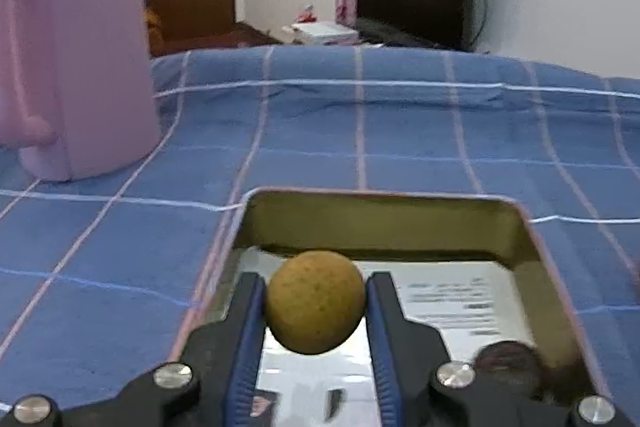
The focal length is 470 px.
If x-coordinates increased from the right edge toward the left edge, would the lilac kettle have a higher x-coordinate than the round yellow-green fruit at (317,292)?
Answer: yes
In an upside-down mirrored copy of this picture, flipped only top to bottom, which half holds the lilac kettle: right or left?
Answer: left
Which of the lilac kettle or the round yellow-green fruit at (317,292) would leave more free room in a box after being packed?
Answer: the round yellow-green fruit
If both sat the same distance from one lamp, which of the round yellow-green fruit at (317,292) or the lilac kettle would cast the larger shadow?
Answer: the lilac kettle
